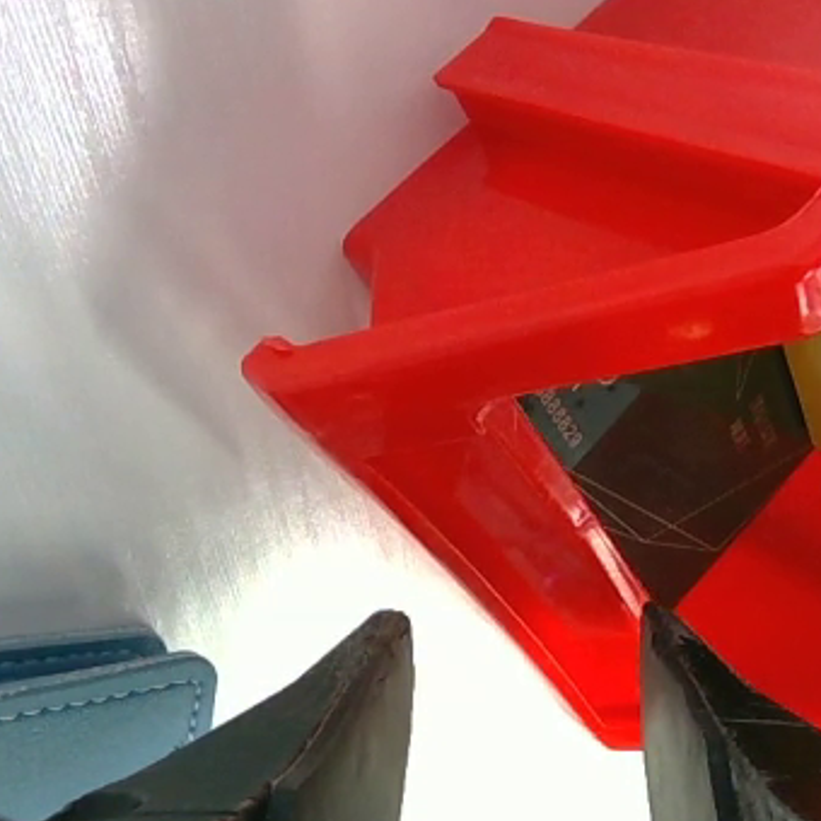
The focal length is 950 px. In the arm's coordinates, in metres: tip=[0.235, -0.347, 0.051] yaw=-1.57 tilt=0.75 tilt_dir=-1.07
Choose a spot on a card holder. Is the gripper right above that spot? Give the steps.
Card holder: at (18, 728)
Where the gripper would land: (523, 632)
Error right in the picture ≈ -0.069 m
Error up in the picture ≈ 0.005 m, ignoring height (the point only appears below the landing spot because of the viewpoint)
Picture right, in the arm's axes = (cos(yaw), sin(yaw)) = (cos(-1.57), sin(-1.57)) = (0.001, -1.000)
Picture up, in the arm's axes = (-sin(yaw), cos(yaw)) = (1.000, 0.001)
Move = error right × picture right + error up × picture up = -0.069 × (0.001, -1.000) + 0.005 × (1.000, 0.001) = (0.005, 0.069) m
Target = tip + move = (0.235, -0.347) + (0.005, 0.069) = (0.240, -0.278) m
Distance to move = √(0.005² + 0.069²) = 0.069 m
Lined up (within 0.02 m)? 0.069 ≥ 0.02, so no
